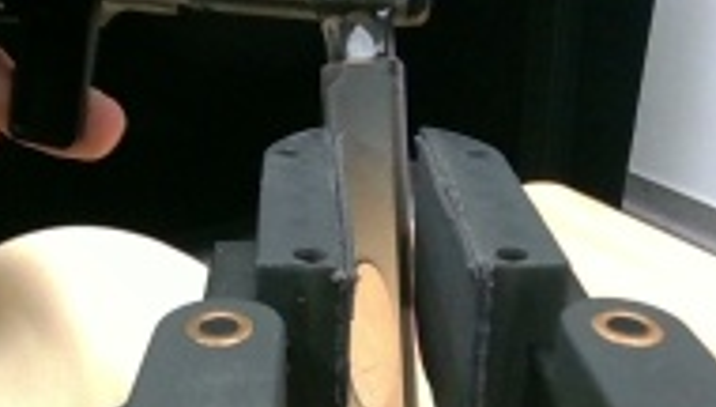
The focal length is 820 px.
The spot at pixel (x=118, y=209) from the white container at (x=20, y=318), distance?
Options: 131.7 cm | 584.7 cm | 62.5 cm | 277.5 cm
131.7 cm
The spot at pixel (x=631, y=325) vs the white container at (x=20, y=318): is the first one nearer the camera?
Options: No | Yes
Yes
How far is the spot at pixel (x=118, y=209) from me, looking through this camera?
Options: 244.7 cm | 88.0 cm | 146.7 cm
146.7 cm
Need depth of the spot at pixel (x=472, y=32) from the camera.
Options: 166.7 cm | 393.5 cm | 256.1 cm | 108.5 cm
166.7 cm
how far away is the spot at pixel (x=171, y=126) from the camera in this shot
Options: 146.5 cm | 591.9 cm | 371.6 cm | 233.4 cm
146.5 cm
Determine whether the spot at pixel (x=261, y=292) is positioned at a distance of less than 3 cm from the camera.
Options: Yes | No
No
